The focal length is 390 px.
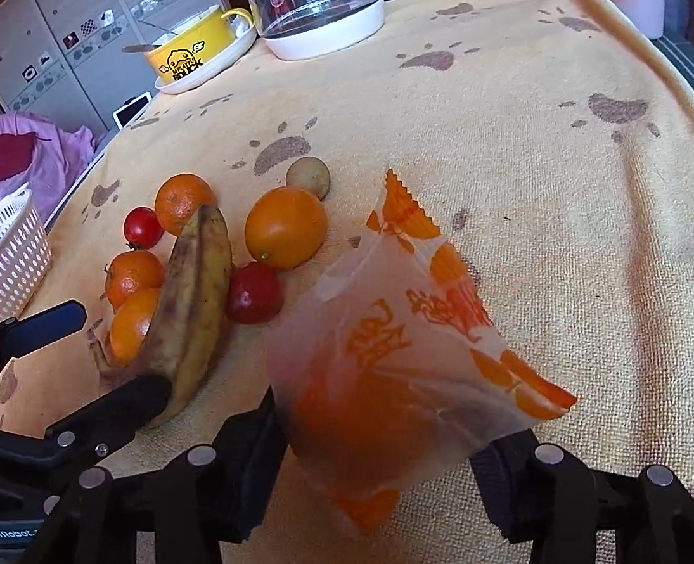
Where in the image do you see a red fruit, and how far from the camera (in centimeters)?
[253, 293], 16.6 centimeters

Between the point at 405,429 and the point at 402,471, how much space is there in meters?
0.015

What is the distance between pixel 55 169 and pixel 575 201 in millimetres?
2079

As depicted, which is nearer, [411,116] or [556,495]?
[556,495]

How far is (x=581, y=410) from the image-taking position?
0.110 metres

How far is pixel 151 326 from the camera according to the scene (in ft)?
0.479

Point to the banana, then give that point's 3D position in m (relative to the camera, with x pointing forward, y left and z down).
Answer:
(195, 306), at (0.148, 0.061, 0.010)

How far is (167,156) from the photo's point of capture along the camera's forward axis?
340mm

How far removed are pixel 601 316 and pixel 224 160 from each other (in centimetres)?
28.1

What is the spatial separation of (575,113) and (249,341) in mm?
231

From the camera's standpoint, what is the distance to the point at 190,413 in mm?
162

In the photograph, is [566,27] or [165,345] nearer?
[165,345]

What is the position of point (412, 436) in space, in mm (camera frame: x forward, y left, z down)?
(80, -14, 34)

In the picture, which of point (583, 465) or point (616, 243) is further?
point (616, 243)

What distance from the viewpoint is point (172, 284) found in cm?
14.9

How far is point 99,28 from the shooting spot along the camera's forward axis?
7.957 feet

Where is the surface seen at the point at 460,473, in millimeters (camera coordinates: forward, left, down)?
(113, -36, 63)

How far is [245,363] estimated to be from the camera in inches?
6.64

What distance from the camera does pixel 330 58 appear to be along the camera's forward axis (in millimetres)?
358
